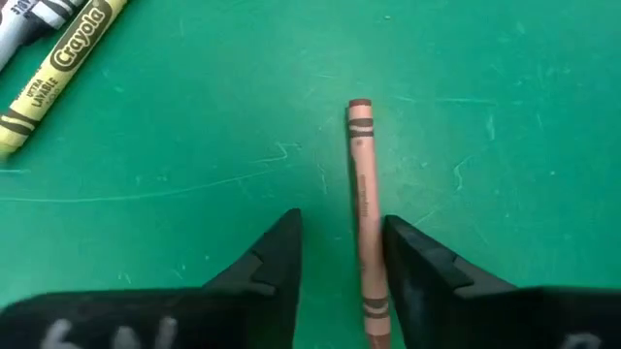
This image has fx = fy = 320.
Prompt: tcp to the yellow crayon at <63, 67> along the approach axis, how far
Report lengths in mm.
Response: 11

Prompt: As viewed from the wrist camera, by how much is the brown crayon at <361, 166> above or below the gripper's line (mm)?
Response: up by 22

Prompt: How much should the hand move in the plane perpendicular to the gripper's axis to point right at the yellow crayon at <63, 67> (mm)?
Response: left by 92 / up by 53

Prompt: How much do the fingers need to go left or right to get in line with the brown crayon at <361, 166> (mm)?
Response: right by 5

